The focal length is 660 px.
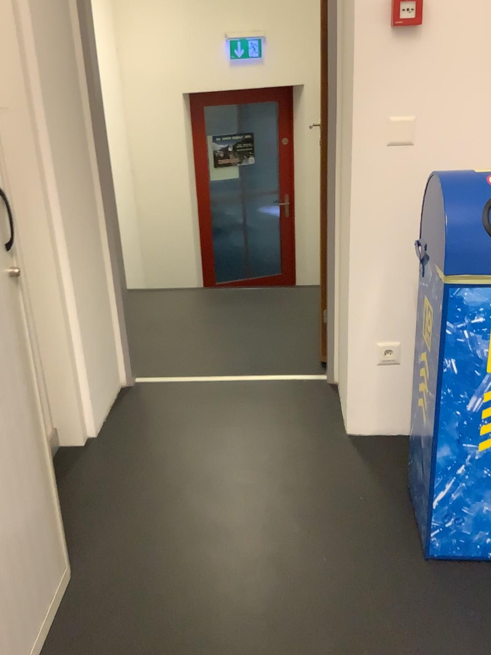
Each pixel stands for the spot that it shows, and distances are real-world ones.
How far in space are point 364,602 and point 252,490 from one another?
0.59 m

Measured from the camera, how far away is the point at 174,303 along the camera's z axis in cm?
405

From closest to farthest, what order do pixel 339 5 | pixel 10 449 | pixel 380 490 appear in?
pixel 10 449, pixel 339 5, pixel 380 490

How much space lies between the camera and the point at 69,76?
2343mm

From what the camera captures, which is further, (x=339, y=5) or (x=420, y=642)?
(x=339, y=5)

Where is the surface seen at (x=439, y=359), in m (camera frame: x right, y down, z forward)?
(0.51, 0.08, 1.74)

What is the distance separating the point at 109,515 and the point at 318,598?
76 centimetres

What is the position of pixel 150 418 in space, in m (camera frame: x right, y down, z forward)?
(-0.40, 0.38, 2.76)

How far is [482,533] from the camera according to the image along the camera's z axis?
6.27 feet

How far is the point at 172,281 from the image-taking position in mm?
4963

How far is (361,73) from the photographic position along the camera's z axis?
2.09m

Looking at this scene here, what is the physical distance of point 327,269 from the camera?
2693mm

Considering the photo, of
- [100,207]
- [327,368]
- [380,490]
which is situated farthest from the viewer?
[327,368]

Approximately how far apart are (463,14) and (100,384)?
1911 mm

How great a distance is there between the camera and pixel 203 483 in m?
2.34

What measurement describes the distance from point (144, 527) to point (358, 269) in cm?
118

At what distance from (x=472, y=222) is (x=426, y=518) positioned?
86cm

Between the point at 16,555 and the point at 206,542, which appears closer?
the point at 16,555

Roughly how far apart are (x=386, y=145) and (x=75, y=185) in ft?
3.69

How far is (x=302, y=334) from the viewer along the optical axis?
3.51 metres

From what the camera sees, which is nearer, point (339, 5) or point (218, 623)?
point (218, 623)

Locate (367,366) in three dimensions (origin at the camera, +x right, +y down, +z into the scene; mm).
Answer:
(463, 145, 2519)

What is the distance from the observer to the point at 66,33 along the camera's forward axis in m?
2.29
